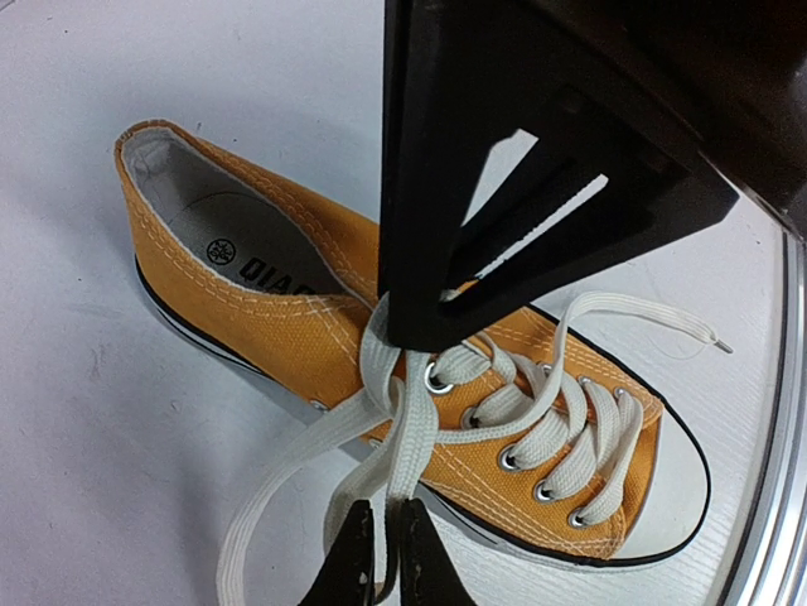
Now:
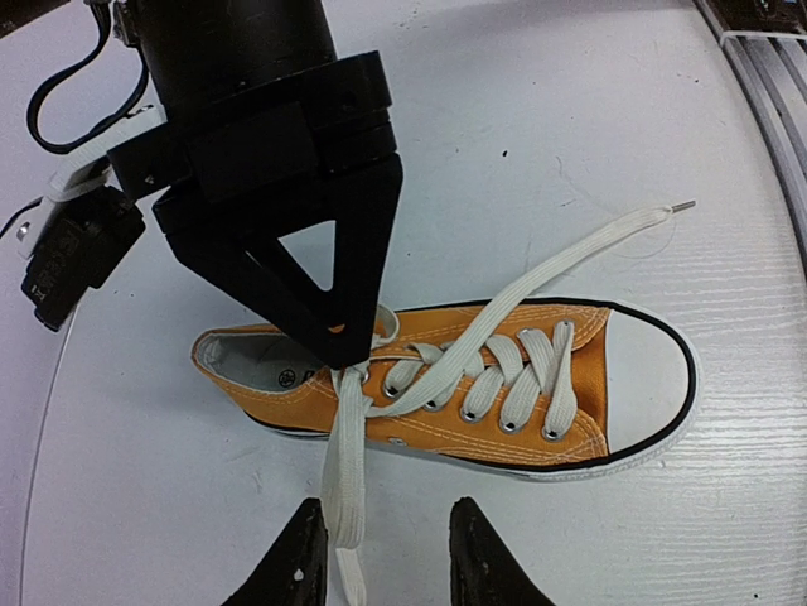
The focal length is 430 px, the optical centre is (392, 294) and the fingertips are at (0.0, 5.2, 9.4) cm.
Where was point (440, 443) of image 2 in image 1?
[446, 478]
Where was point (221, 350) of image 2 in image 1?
[162, 160]
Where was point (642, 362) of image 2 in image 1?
[682, 478]
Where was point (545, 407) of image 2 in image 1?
[593, 487]
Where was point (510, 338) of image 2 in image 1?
[577, 384]
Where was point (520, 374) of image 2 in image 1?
[581, 434]
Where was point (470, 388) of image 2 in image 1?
[532, 429]
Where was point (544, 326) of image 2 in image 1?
[606, 385]
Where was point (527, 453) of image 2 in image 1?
[537, 530]
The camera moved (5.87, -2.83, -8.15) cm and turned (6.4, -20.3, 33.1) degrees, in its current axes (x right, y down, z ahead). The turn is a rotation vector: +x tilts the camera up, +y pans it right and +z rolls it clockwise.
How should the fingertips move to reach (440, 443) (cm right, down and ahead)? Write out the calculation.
Match in image 1: (446, 478)
Lens distortion: small
Without the rotation = (446, 478) rotated by (-6.4, 20.3, -33.1) degrees = (751, 449)
Parallax in x = 751 - 440 = 311 px
Pixels from centre = 751 - 392 = 359 px
Depth = (focal length × move right - pixels from centre × move ahead) / parallax = (430 × 5.87 - 359 × (-8.15)) / 311 = (2524.1 - (-2925.85)) / 311 = 5449.95 / 311 = 17.5 cm
Right of the camera ≈ 2.0 cm
Down from the camera ≈ 6.3 cm
Offset = (right, down, depth) - fingertips = (2.0, 6.3, 17.5) - (0.0, 5.2, 9.4) = (2.0, 1.1, 8.1) cm
Between the fingers? no
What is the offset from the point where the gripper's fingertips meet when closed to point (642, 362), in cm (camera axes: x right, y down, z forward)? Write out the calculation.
Match in image 1: (682, 478)
Lens distortion: too large to triangulate
Depth by eye ≈ 15.1 cm
Right of the camera ≈ 10.0 cm
Down from the camera ≈ 2.7 cm
Offset = (right, down, depth) - fingertips = (10.0, 2.7, 15.1) - (0.0, 5.2, 9.4) = (10.0, -2.5, 5.7) cm
Between the fingers? no
